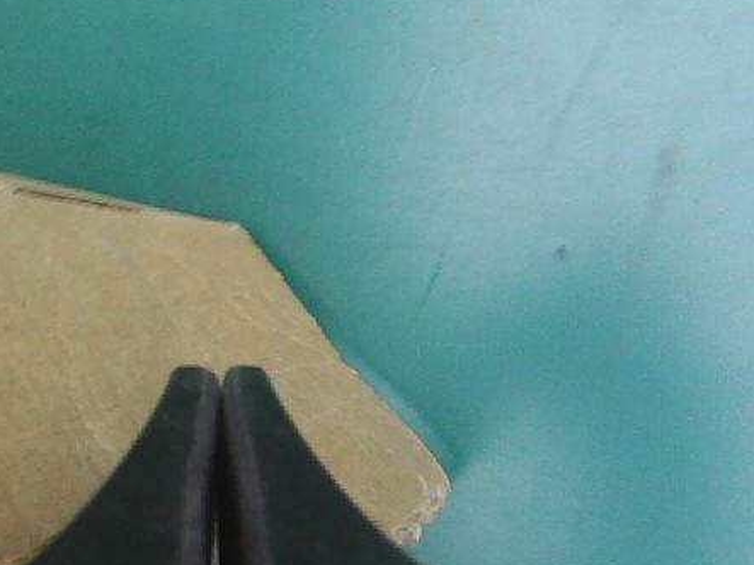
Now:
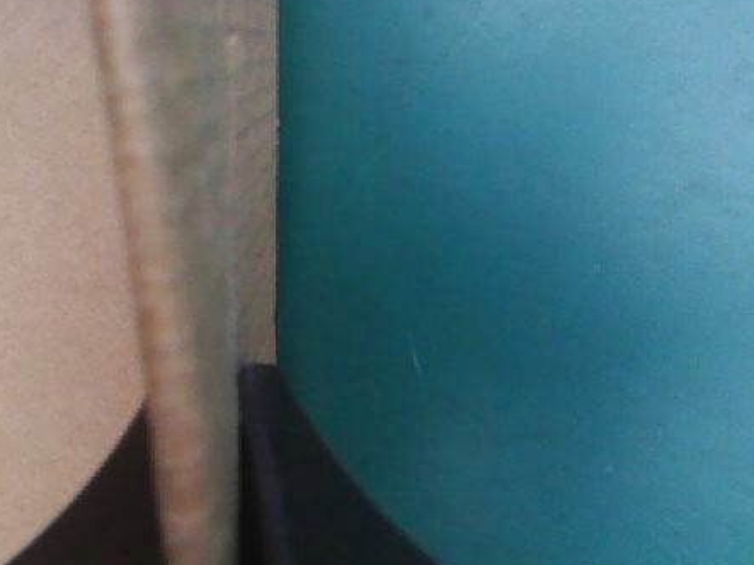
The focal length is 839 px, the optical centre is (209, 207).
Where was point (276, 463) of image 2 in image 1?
on the gripper
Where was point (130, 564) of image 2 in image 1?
on the gripper
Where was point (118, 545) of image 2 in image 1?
on the gripper
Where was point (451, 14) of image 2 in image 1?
out of view
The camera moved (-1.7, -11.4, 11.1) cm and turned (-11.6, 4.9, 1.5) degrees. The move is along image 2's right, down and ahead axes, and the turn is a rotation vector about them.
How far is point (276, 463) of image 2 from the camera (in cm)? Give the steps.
In image 1: it moves with the camera, so can't triangulate
Depth by eye ≈ 9.1 cm
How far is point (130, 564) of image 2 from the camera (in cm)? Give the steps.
In image 1: it moves with the camera, so can't triangulate
Depth by eye ≈ 7.2 cm
